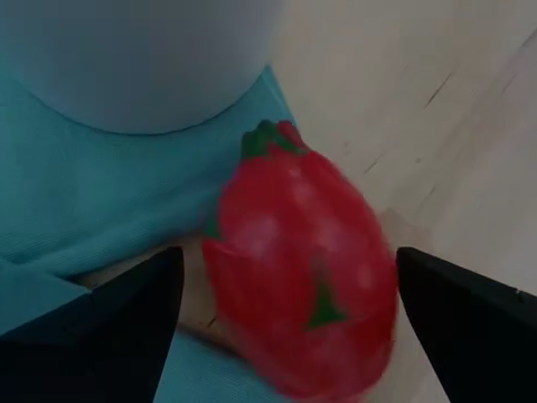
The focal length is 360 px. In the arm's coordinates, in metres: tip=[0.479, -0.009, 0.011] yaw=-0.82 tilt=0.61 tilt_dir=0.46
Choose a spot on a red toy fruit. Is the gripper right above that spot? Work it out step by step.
Red toy fruit: pixel (302, 279)
Where the gripper would land: (292, 268)
Error right in the picture: about -0.006 m (measured in the arm's xy plane; from this camera angle, the point appears right of the landing spot)
Error up in the picture: about -0.004 m
Picture right, in the arm's axes = (cos(yaw), sin(yaw)) = (cos(-0.82), sin(-0.82)) = (0.682, -0.731)
Picture up, in the arm's axes = (-sin(yaw), cos(yaw)) = (0.731, 0.682)
Move = error right * picture right + error up * picture up = -0.006 * (0.682, -0.731) + (-0.004) * (0.731, 0.682) = (-0.007, 0.002) m
Target = tip + move = (0.479, -0.009) + (-0.007, 0.002) = (0.472, -0.007) m
Distance to move = sqrt((-0.007)^2 + 0.002^2) = 0.007 m
Lined up (within 0.02 m)? 0.007 < 0.02, so yes
